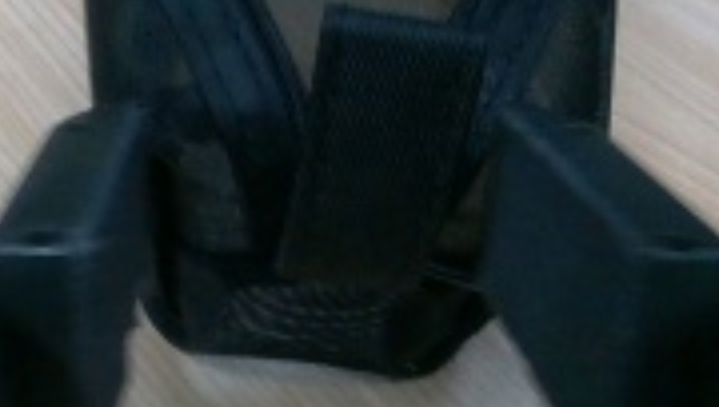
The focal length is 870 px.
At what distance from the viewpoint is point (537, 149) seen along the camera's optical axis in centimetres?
9.0

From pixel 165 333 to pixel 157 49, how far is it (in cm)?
7.3

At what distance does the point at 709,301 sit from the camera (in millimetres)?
76

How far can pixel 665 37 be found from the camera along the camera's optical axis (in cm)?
23.1

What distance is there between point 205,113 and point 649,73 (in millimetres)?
156

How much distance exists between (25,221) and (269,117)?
0.03 meters

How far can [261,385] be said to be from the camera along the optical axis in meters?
0.16

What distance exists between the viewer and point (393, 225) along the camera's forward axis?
3.65 inches

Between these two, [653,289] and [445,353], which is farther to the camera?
[445,353]

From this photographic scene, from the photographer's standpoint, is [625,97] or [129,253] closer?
[129,253]

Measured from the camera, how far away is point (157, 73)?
97mm

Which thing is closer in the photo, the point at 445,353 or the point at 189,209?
the point at 189,209

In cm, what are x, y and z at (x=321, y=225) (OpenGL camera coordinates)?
(-0.4, -0.2, -9.2)

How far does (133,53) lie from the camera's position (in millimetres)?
100

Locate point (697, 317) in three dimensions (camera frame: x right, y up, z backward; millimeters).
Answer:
(27, -9, -76)

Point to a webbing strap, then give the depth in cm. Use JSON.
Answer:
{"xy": [377, 137], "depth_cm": 8.7}

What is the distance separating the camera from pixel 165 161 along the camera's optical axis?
99 mm
